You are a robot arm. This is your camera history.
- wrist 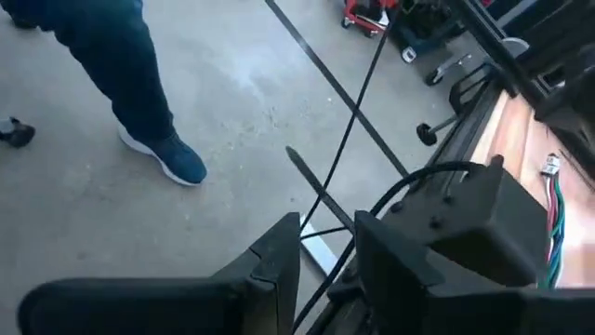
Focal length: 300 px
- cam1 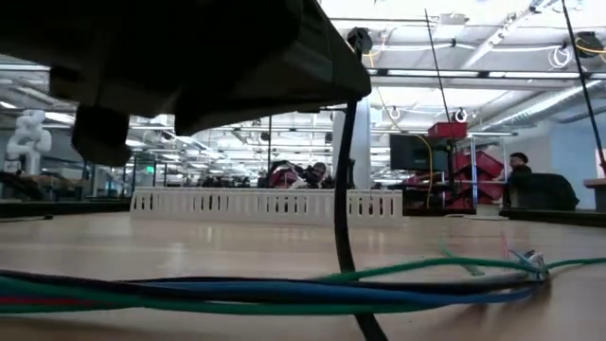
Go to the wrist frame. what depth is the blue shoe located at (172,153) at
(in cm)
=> It's roughly 81.5 centimetres from the lens.
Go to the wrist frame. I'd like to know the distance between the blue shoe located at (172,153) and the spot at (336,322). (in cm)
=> Roughly 79.1 centimetres in a straight line.
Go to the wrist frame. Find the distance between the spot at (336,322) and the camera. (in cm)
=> Its depth is about 11.7 centimetres.
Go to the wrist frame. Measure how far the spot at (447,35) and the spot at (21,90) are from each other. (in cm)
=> Just about 205.9 centimetres.
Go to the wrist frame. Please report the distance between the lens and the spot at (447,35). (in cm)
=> I'd say 185.2 centimetres.
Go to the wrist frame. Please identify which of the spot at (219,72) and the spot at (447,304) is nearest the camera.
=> The spot at (447,304).
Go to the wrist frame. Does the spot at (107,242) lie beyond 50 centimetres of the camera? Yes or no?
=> yes
